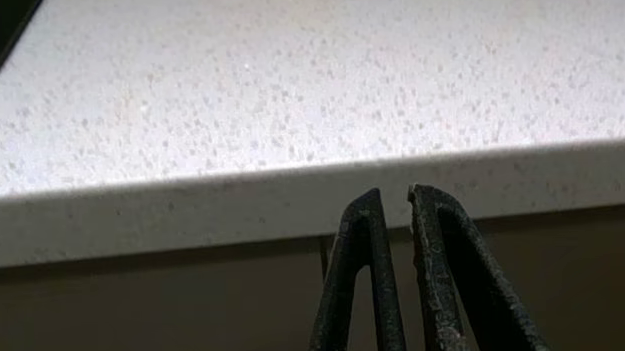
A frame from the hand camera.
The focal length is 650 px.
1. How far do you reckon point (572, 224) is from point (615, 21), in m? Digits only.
0.126
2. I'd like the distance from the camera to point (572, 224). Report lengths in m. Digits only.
0.334
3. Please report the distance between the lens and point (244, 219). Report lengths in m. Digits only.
0.289
